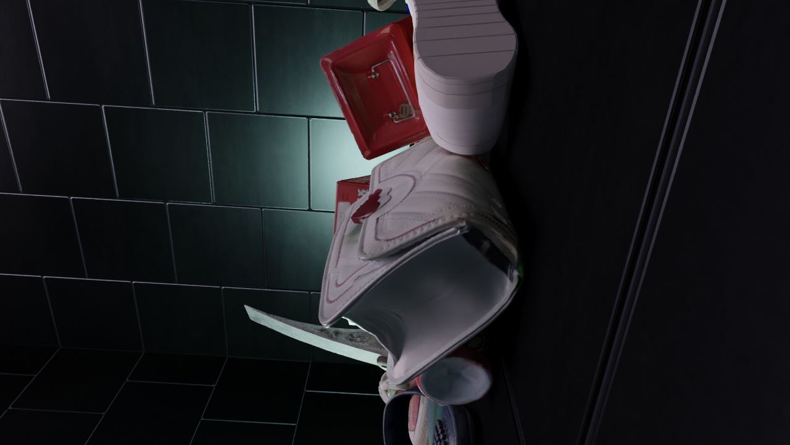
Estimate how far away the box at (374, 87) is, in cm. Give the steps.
Edges: (363, 35), (412, 143)
Actual size ≈ 16.5 cm
Size in the image = √((412 - 363)² + (143 - 35)²) = 119 px
Focal length ≈ 570 px
Distance = focal length × actual size / size in the image = 570 × 16.5 / 119 = 79.0 cm
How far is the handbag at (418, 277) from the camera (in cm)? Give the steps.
Edges: (481, 164), (326, 325)
Actual size ≈ 17.5 cm
Size in the image = √((481 - 326)² + (325 - 164)²) = 223 px
Distance = focal length × actual size / size in the image = 570 × 17.5 / 223 = 44.7 cm
